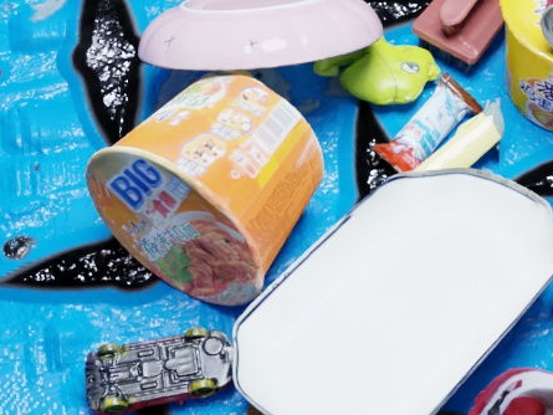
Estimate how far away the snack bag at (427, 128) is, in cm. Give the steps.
Edge pixels: (464, 89), (391, 164)
Real size ~ 8.5 cm
Size in pixels = sqrt((464 - 391)**2 + (164 - 89)**2) = 105 px
Focal length ~ 1140 px
Distance = focal length * real size / size in pixels = 1140 * 8.5 / 105 = 92.3 cm
